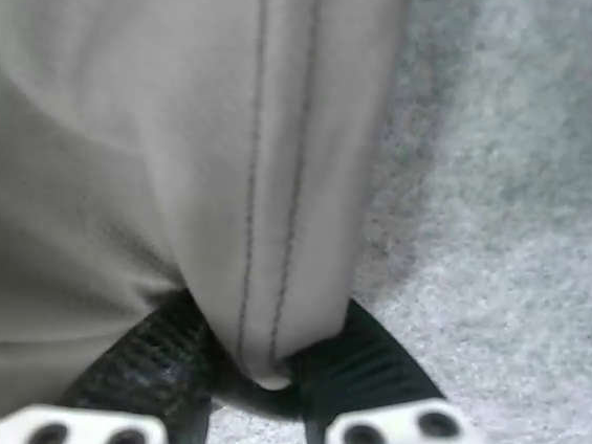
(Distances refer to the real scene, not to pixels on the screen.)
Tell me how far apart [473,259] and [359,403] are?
4.3 cm

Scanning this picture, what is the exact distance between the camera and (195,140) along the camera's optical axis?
10.2cm

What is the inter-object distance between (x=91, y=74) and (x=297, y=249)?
0.059 meters

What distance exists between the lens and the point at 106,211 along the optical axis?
4.70 inches

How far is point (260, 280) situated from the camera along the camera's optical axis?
0.108 metres

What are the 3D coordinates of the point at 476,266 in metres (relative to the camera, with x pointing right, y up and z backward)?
(0.041, -0.010, -0.109)

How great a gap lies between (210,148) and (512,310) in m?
0.082

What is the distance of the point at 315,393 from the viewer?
0.089 m

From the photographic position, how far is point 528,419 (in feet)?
0.469

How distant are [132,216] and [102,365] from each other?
1.60 inches

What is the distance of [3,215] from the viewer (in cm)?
11.9

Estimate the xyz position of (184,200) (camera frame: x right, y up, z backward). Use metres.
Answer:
(-0.025, 0.005, -0.108)

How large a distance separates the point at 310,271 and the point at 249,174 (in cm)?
2.6

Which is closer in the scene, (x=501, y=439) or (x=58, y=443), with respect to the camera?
(x=58, y=443)

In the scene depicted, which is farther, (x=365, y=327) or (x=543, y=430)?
(x=543, y=430)

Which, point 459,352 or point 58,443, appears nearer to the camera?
point 58,443

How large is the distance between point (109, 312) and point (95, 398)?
50 millimetres

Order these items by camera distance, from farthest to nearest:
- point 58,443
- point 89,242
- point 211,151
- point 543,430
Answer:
point 543,430, point 89,242, point 211,151, point 58,443

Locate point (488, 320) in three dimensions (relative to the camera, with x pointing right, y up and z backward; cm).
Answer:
(4.8, -2.4, -12.0)

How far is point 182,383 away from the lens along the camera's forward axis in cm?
8.8

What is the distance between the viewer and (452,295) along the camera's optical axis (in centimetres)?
11.4

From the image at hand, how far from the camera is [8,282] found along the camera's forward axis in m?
0.125

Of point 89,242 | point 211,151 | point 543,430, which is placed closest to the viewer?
point 211,151
